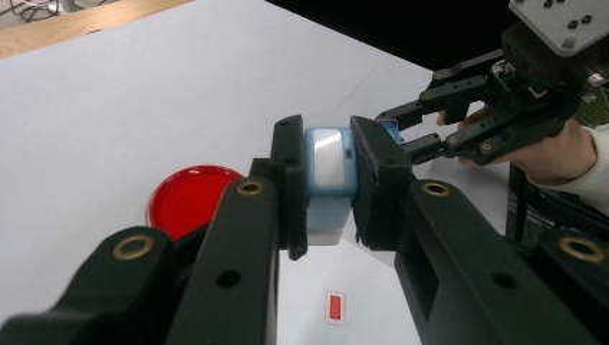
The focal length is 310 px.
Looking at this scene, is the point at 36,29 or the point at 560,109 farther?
the point at 36,29

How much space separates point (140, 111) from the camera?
0.293m

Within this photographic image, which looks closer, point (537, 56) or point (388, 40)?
point (537, 56)

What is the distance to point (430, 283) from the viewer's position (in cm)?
7.5

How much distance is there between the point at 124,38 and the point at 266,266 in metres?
0.414

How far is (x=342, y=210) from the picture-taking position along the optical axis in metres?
0.108

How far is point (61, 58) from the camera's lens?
321 millimetres

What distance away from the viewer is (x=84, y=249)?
20.0 centimetres

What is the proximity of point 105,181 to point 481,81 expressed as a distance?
298 millimetres

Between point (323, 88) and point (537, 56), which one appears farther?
point (323, 88)

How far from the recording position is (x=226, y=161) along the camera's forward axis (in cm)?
27.3

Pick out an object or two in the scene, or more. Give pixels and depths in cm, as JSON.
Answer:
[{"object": "light blue stamp-like block", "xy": [328, 163], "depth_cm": 10.5}, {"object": "red round dish", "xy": [188, 197], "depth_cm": 22.6}]

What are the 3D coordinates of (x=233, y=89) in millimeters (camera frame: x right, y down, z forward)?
(-78, -91, 343)

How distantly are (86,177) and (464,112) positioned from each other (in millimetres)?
310

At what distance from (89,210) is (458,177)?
1.067ft

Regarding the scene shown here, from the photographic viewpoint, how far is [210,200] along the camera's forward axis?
22.8cm

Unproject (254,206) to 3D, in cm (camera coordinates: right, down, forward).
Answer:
(-1.2, 0.8, 7.2)

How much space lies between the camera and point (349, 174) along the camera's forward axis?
10.3 centimetres
